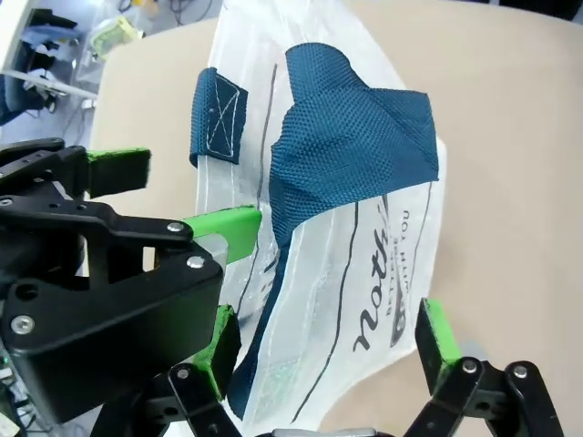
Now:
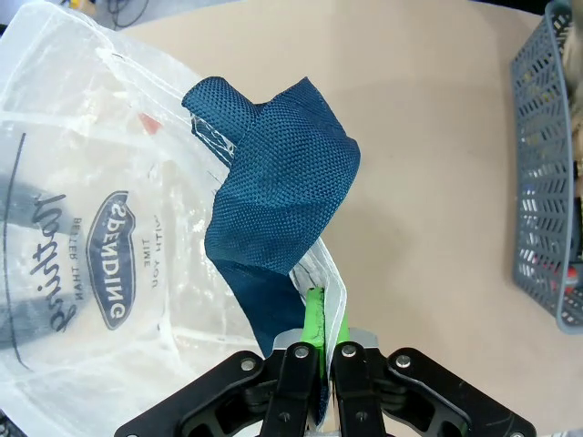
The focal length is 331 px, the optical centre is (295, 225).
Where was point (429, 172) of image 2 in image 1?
[504, 178]
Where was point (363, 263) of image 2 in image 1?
[439, 264]
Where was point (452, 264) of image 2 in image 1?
[522, 269]
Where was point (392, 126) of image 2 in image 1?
[471, 132]
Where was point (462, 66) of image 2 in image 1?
[533, 78]
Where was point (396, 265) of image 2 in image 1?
[471, 267]
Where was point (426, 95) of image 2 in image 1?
[502, 104]
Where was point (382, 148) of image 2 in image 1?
[461, 153]
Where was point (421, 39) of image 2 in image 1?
[495, 51]
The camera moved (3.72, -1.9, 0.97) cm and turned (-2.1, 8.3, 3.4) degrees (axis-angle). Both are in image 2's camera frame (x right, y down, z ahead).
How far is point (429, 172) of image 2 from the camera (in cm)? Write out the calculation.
Match in image 1: (504, 178)
Lens distortion: too large to triangulate
Depth by eye ≈ 33.2 cm
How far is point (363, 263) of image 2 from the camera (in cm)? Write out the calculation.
Match in image 1: (439, 264)
Lens distortion: too large to triangulate
Depth by eye ≈ 34.8 cm
